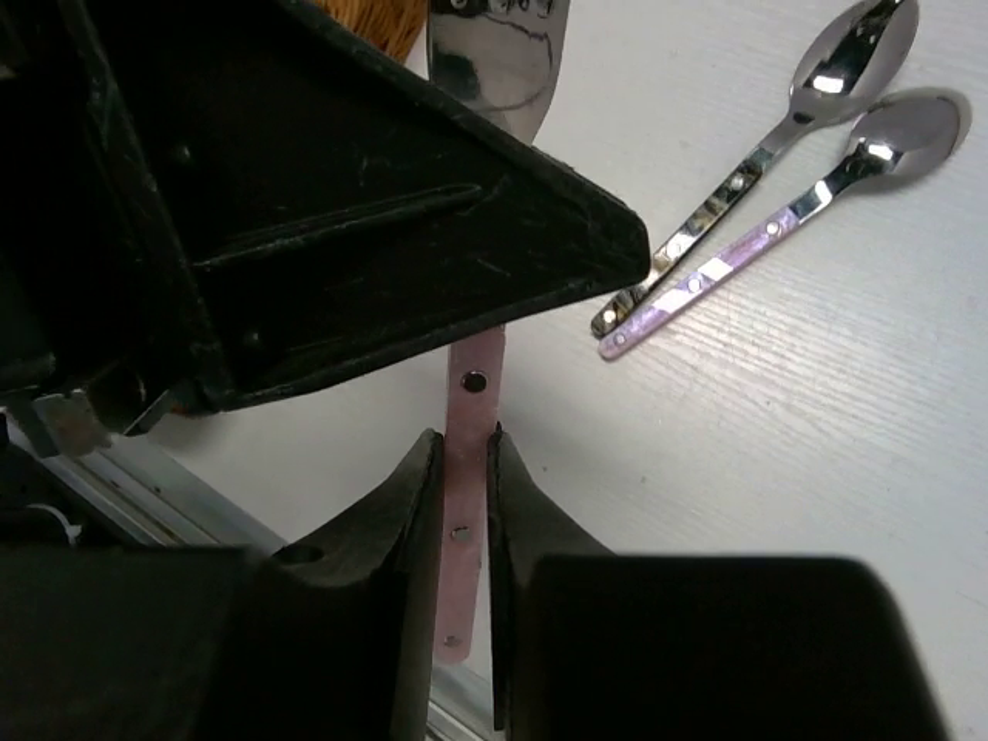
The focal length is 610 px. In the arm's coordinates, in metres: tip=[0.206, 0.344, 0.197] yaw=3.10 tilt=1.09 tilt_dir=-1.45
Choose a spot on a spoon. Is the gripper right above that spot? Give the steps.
Spoon: pixel (856, 57)
Where the gripper would land: (468, 446)
Error right in the image ≈ 0.137 m
Error up in the image ≈ 0.191 m
Image right, in the arm's axes = (cos(yaw), sin(yaw)) = (cos(3.10), sin(3.10)) = (-0.999, 0.042)
Image up, in the arm's axes = (-sin(yaw), cos(yaw)) = (-0.042, -0.999)
Move = error right × image right + error up × image up = 0.137 × (-0.999, 0.042) + 0.191 × (-0.042, -0.999) = (-0.145, -0.185) m
New position = tip + move = (0.206, 0.344) + (-0.145, -0.185) = (0.061, 0.159) m
Length of the move = √((-0.145)² + (-0.185)²) = 0.235 m
Lined up (within 0.02 m)? 0.235 ≥ 0.02, so no
